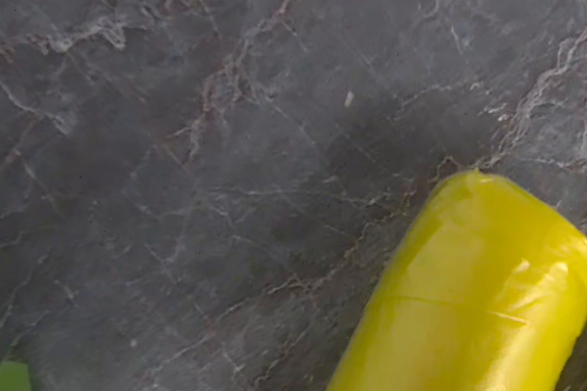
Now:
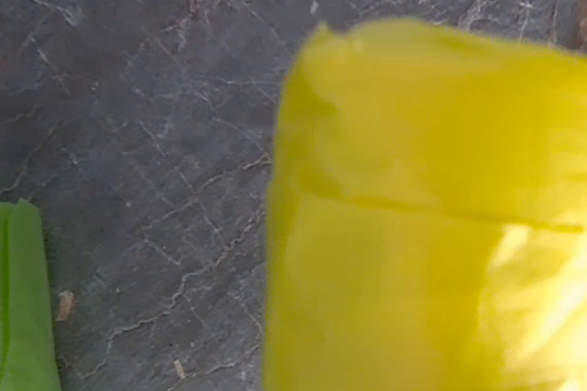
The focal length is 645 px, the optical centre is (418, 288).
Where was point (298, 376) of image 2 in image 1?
moved
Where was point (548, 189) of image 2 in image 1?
moved
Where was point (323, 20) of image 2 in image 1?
[360, 114]
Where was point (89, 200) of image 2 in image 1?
[87, 341]
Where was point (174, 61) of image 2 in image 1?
[185, 171]
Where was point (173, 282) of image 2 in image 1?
out of view
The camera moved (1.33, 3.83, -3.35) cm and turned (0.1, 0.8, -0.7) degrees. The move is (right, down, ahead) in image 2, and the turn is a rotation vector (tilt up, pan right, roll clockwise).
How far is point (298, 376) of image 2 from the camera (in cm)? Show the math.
In image 1: it moved, so can't triangulate
Estimated depth ≈ 6.4 cm
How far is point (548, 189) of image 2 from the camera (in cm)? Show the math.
In image 1: it moved, so can't triangulate
Estimated depth ≈ 5.8 cm
